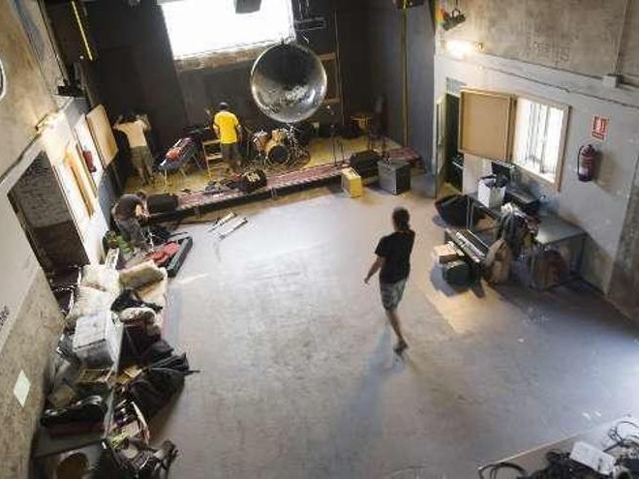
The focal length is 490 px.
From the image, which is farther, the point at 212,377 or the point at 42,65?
the point at 42,65

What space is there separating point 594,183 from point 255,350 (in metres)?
5.05

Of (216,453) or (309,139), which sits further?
(309,139)

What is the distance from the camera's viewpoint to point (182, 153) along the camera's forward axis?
11.1 m

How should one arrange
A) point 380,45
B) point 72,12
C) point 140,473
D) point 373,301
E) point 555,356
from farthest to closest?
point 380,45
point 72,12
point 373,301
point 555,356
point 140,473

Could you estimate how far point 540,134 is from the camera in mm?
7712

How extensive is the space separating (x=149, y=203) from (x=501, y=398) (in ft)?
25.6

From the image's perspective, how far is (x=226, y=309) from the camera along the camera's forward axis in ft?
24.8

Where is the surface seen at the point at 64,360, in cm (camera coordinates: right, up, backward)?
(-314, -149, -580)

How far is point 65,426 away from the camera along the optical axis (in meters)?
4.74

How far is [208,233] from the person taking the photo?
9.89 meters

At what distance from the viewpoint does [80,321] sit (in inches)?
232

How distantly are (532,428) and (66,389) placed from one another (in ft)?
16.6

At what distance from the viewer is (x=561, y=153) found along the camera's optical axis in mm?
7082

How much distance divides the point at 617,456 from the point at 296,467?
2855 millimetres

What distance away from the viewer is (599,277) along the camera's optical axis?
7010 mm

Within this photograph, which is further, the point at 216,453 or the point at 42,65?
the point at 42,65

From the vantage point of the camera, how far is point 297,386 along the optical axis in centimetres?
600

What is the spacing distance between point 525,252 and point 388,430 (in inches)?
140

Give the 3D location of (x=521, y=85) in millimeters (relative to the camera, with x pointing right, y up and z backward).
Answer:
(2991, 2292, -7448)

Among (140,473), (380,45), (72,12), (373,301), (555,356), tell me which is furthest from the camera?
(380,45)

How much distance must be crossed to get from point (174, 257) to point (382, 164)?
4883 millimetres

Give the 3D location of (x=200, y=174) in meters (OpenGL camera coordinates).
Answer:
(-3.03, 1.66, -12.25)
